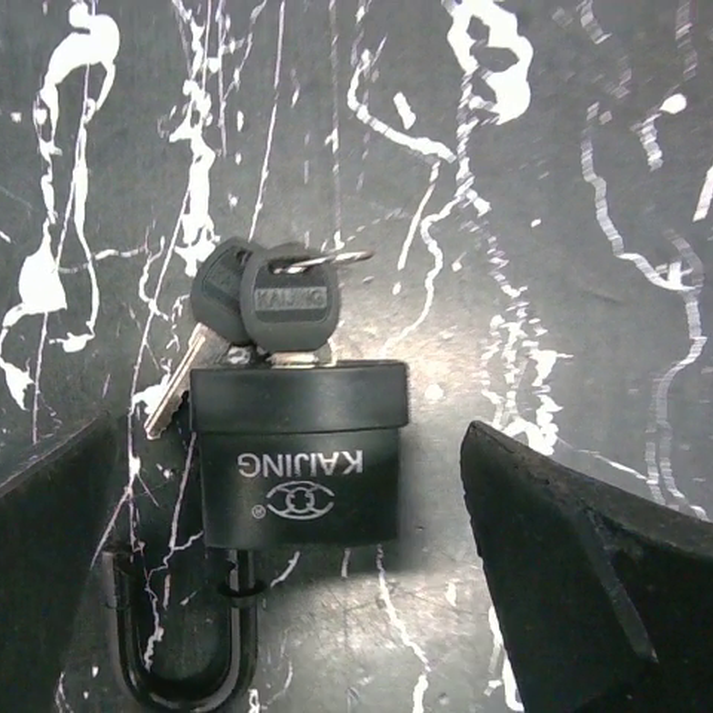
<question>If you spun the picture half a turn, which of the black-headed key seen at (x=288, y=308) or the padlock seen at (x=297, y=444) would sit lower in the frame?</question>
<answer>The black-headed key.</answer>
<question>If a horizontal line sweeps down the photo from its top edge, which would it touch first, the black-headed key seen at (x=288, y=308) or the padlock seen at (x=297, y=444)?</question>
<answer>The black-headed key.</answer>
